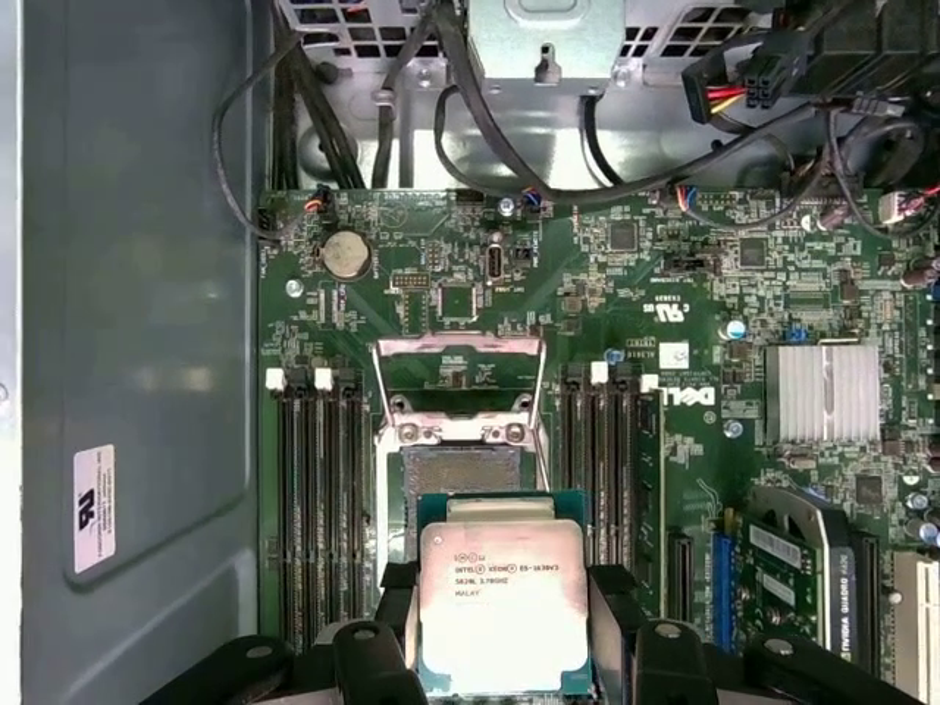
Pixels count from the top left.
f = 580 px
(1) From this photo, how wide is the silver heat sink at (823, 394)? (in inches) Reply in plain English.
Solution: From the image, the width of the silver heat sink at (823, 394) is estimated at 1.8in.
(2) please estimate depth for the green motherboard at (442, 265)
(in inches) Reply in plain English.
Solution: The green motherboard at (442, 265) has a depth from the camera of 10.2in.
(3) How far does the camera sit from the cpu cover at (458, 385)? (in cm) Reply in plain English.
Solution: Relative to the camera, the cpu cover at (458, 385) sits at a depth of 25.8cm.
